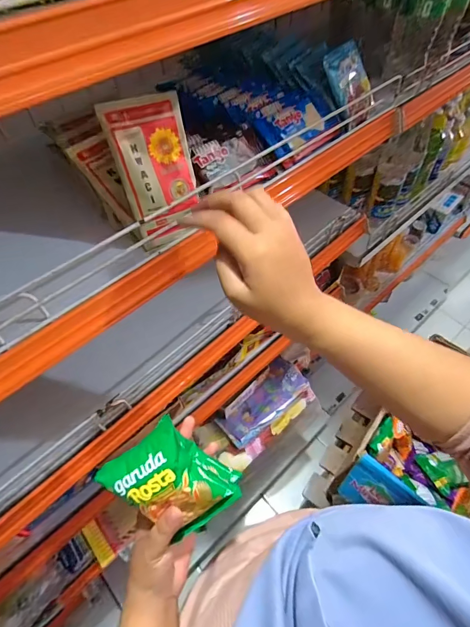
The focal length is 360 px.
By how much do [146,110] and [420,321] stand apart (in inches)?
59.57

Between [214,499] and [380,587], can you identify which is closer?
[380,587]

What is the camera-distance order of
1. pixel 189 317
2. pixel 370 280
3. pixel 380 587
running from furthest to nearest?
pixel 370 280 > pixel 189 317 > pixel 380 587

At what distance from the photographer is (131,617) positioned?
12.94 inches

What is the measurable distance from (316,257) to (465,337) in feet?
4.16

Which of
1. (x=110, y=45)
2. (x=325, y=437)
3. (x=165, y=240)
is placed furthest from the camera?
(x=325, y=437)

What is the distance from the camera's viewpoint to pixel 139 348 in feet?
1.81

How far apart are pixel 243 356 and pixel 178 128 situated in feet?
1.51

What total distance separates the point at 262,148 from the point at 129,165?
0.16 m

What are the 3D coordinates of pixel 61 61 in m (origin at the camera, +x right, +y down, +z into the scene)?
(-0.101, -0.146, 0.209)

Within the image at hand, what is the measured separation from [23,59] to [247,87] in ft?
1.16

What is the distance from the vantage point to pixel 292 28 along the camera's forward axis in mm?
480

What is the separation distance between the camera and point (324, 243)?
0.63 meters

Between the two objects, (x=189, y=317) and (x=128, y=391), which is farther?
(x=189, y=317)

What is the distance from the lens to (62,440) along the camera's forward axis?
0.43m

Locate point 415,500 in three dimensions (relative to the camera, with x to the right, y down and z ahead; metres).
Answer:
(0.299, 0.310, 0.595)

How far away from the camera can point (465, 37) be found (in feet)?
1.81

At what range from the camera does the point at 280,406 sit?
89.5 cm

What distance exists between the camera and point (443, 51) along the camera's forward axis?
52.5 centimetres

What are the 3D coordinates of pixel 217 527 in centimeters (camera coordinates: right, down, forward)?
(-5.5, 66.3, 111.0)

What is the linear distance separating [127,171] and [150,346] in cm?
29.0

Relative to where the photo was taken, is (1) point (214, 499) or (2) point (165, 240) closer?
(1) point (214, 499)

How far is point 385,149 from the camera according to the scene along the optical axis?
0.69m
